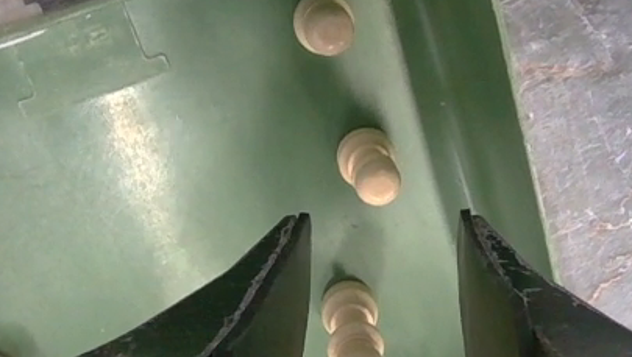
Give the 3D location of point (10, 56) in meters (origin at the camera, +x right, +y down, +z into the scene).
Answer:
(-0.076, -0.031, 0.177)

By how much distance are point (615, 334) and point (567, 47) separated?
4.84 inches

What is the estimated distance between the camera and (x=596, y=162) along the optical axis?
0.195 meters

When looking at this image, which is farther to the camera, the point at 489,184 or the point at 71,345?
the point at 71,345

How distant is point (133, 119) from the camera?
184 mm

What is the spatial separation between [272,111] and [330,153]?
2.0 centimetres

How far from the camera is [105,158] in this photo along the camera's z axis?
18.7 cm

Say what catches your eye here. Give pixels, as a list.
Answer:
- green tray (445,5)

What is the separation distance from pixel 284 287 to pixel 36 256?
0.112 m

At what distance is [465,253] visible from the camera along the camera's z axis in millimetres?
128

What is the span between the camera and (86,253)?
0.639 ft

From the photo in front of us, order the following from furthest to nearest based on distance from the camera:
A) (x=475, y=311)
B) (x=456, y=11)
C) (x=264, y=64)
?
(x=264, y=64) > (x=456, y=11) > (x=475, y=311)

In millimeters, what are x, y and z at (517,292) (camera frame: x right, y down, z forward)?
(29, 16, 95)

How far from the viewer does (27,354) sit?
0.669 feet

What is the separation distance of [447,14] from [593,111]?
0.059 m

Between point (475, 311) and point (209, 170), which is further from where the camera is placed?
point (209, 170)

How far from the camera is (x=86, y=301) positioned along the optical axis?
0.199 metres

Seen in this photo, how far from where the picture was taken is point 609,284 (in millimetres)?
209
